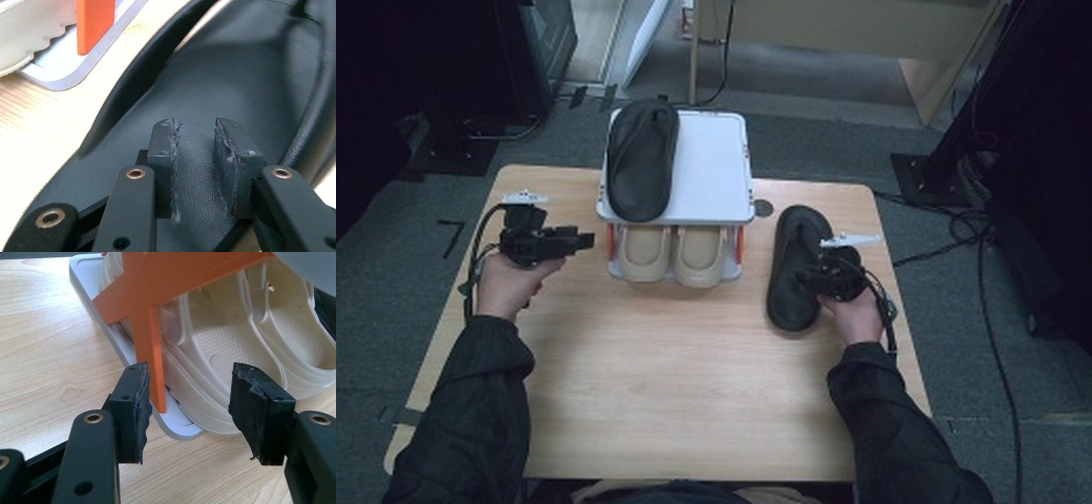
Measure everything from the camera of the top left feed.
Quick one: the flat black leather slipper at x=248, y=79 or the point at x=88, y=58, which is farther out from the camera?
The farther one is the point at x=88, y=58.
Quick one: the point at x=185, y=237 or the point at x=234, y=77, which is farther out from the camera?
The farther one is the point at x=234, y=77.
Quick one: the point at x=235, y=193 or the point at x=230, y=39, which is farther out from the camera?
The farther one is the point at x=230, y=39.
